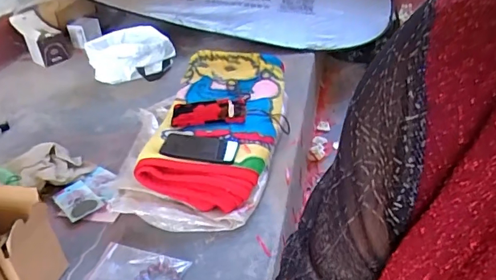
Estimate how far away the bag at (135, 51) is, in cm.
153.9
